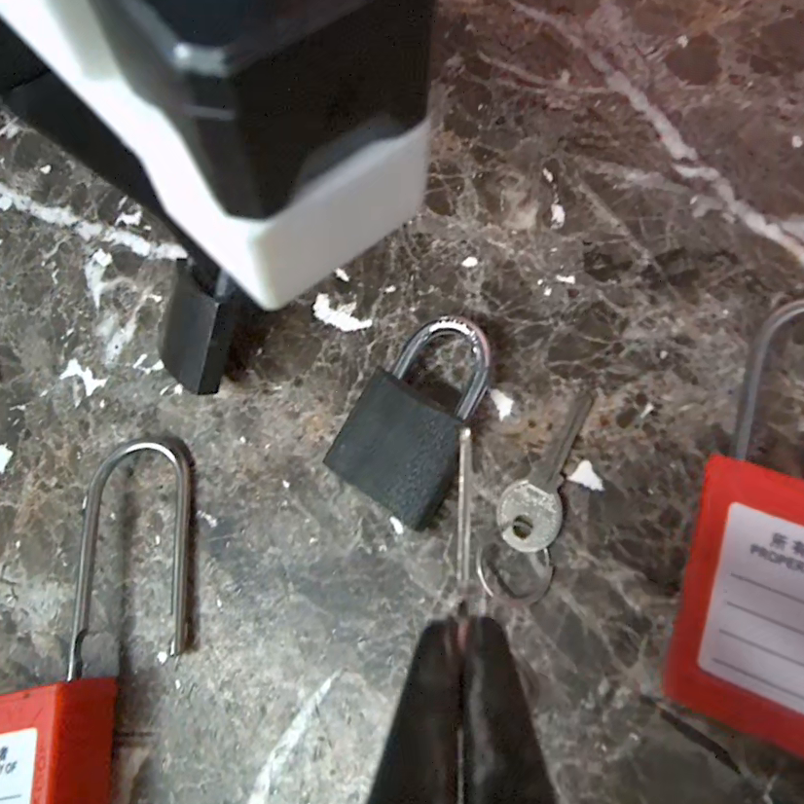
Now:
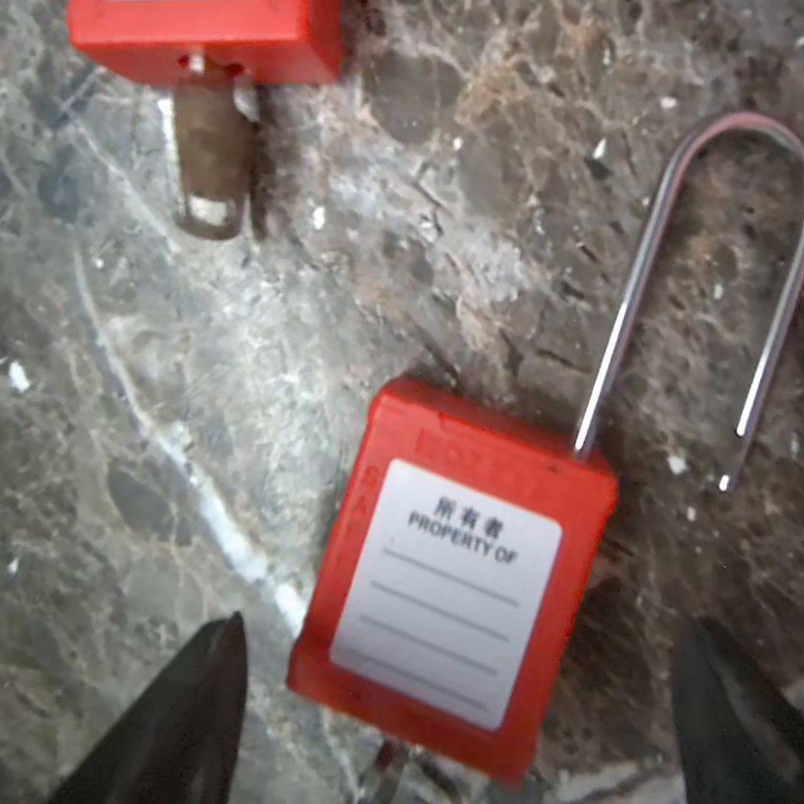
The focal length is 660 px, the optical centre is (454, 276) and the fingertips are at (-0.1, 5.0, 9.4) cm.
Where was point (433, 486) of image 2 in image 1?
out of view
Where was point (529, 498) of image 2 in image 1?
[18, 722]
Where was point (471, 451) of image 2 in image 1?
out of view
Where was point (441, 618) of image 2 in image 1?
out of view
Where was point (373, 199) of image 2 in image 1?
out of view
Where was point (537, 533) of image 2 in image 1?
[25, 741]
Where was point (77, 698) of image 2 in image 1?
out of view
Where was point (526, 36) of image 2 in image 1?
[40, 469]
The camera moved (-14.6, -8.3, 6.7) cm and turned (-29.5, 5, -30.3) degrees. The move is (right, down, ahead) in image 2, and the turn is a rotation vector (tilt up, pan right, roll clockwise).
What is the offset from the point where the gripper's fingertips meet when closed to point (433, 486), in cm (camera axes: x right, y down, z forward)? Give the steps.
In image 1: out of view, so can't triangulate
Depth ~ 9.8 cm
Right of the camera ~ -0.3 cm
Down from the camera ~ 2.9 cm
Offset = (right, down, depth) - fingertips = (-0.3, 2.9, 9.8) - (-0.1, 5.0, 9.4) = (-0.2, -2.1, 0.4) cm
If I closed now, would that point be between the fingertips? maybe
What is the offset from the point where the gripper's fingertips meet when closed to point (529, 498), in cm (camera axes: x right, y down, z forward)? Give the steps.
In image 1: (18, 722)
Lens distortion: small
Without the rotation = (18, 722) rotated by (29.5, -5, 30.3) degrees = (-95, 88)
Disparity in x = -95 - 529 = -624 px
Pixels from centre = -95 - 454 = -549 px
Depth = (focal length * move right - pixels from centre * move ahead) / disparity = (660 * (-14.6) - (-549) * 6.7) / (-624) = (-9636 - (-3678.3)) / (-624) = -5957.7 / (-624) = 9.5 cm
Right of the camera ~ 1.1 cm
Down from the camera ~ 3.0 cm
Offset = (right, down, depth) - fingertips = (1.1, 3.0, 9.5) - (-0.1, 5.0, 9.4) = (1.2, -2.0, 0.1) cm
If I closed now, would that point be between the fingertips? maybe
